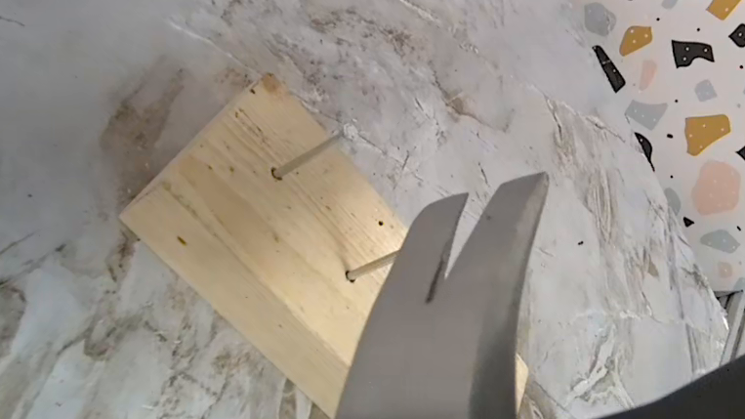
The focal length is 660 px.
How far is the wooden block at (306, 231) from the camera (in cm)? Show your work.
Physical size ≈ 8.2 cm
Edge pixels: (224, 318), (362, 174)
Apparent size = √((362 - 224)² + (318 - 174)²) = 199 px
Depth = focal length × physical size / apparent size = 660 × 8.2 / 199 = 27.2 cm
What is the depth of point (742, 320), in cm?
71.8
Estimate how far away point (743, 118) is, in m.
0.696
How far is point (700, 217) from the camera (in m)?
0.750
